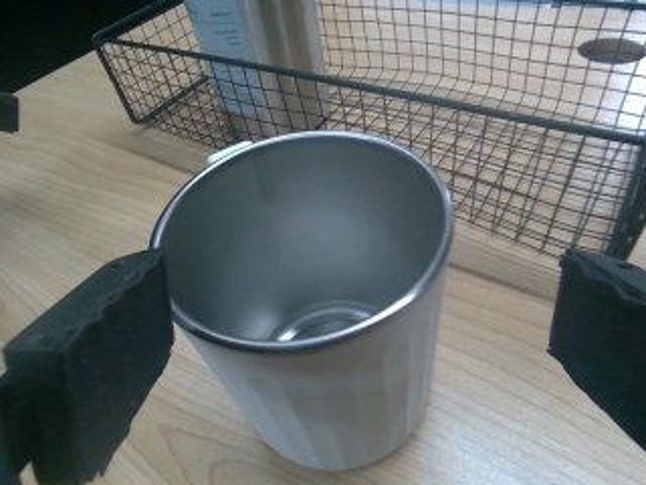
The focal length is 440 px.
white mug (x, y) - (313,304)
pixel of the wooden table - (25,265)
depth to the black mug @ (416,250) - not found
